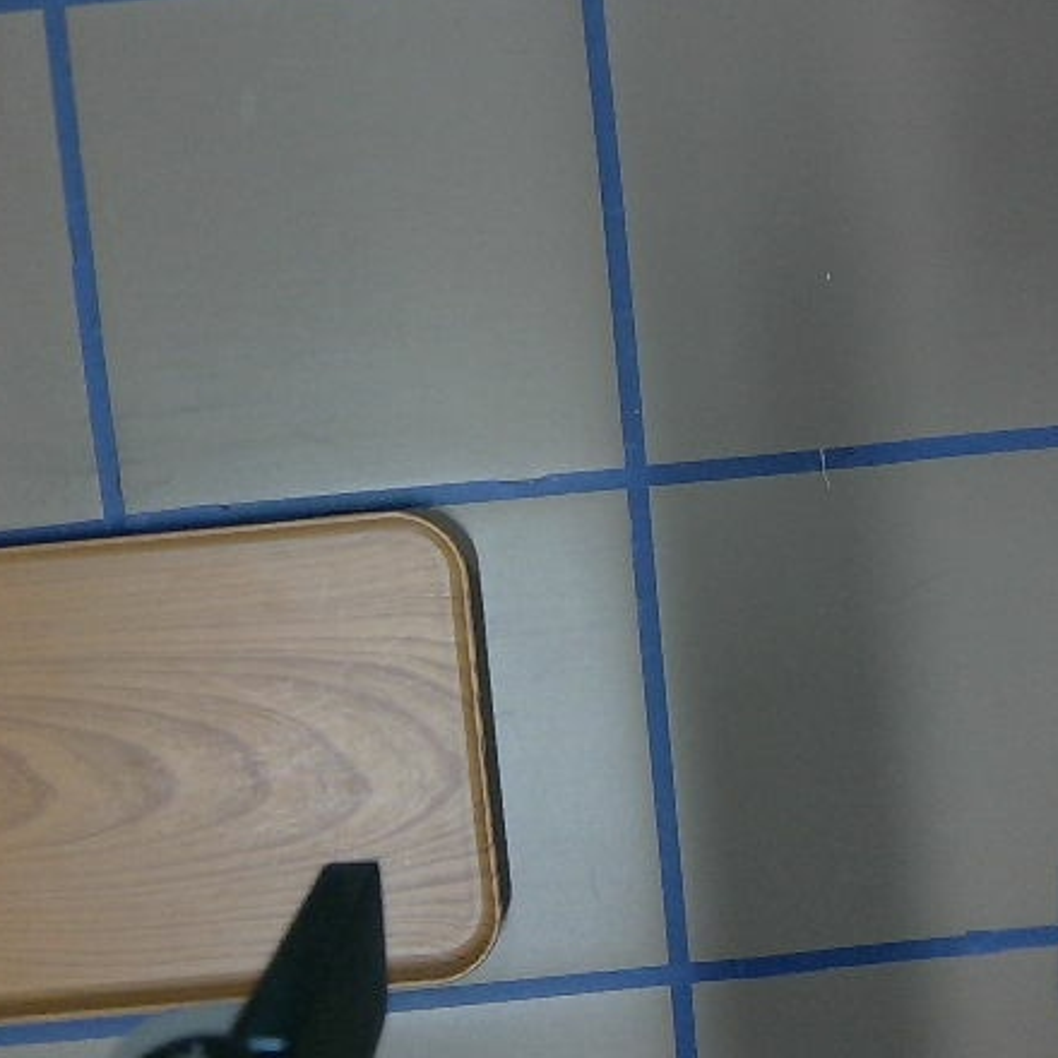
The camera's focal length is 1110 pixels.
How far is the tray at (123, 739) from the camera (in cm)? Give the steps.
True size ≈ 22.1 cm
Edges: (143, 538), (184, 1000)
Size in the image = √((184 - 143)² + (1000 - 538)²) = 464 px
Depth = focal length · true size / size in the image = 1110 · 22.1 / 464 = 52.9 cm
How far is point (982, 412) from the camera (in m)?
0.52
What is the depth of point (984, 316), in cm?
51.4
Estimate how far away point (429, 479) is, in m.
0.52
